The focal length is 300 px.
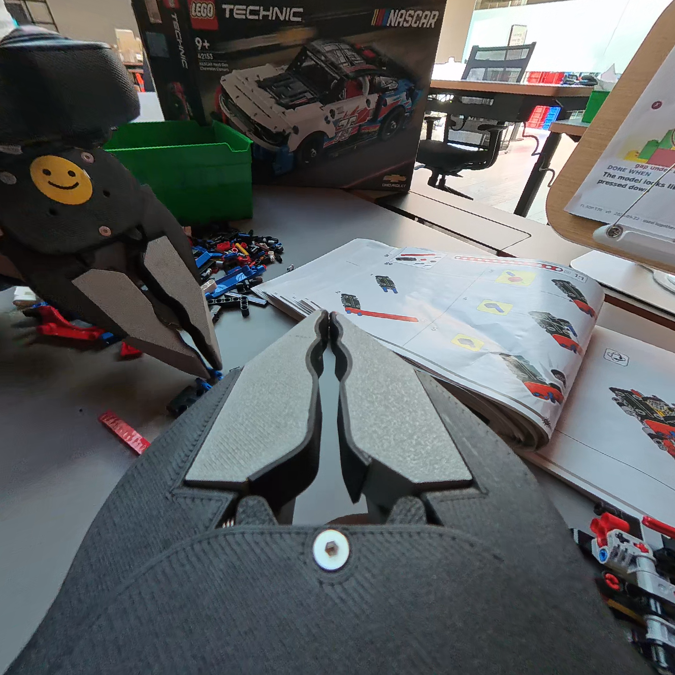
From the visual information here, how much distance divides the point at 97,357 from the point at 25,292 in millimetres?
133

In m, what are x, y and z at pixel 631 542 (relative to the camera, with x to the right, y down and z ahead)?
(0.137, 0.096, 0.142)

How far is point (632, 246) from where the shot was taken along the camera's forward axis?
286mm

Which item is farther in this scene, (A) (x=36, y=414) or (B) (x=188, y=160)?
(B) (x=188, y=160)

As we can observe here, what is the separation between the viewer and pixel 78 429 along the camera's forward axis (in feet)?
0.633

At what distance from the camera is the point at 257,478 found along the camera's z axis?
2.49 inches

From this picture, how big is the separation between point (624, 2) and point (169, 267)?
278.37 inches

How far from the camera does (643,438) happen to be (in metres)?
0.206

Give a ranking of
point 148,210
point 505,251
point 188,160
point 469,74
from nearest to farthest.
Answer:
point 148,210 < point 188,160 < point 505,251 < point 469,74

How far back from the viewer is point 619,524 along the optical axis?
149 millimetres

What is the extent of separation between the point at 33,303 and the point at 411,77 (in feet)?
1.987

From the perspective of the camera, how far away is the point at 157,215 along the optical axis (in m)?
0.200

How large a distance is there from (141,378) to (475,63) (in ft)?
9.786

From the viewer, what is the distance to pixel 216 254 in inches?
14.13

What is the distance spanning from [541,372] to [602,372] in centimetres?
9.3

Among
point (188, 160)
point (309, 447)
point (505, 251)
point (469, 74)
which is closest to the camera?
point (309, 447)

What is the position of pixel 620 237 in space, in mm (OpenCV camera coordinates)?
(262, -92, 288)

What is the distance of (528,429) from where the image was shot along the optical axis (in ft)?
0.606

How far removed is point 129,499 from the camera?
59 millimetres

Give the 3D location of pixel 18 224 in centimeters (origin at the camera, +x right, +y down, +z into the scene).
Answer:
(-16.0, -5.6, 14.8)

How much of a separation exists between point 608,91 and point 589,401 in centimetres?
165.4

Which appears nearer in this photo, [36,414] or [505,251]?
[36,414]

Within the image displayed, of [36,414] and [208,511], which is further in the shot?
[36,414]
